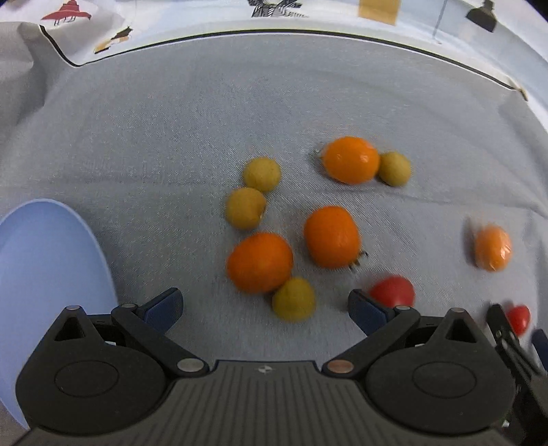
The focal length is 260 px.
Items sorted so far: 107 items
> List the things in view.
In view are small round orange, red and yellow-brown fruit-like items, a pale rounded object, a grey surface and a black gripper.
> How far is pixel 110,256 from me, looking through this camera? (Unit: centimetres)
about 16.2 cm
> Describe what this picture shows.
A black gripper reaches over a grey surface scattered with small round orange, red and yellow-brown items that look like fruit, with part of a pale rounded object at the left.
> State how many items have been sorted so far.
107 items have been sorted so far.
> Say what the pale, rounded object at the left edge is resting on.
It is resting on the grey surface.
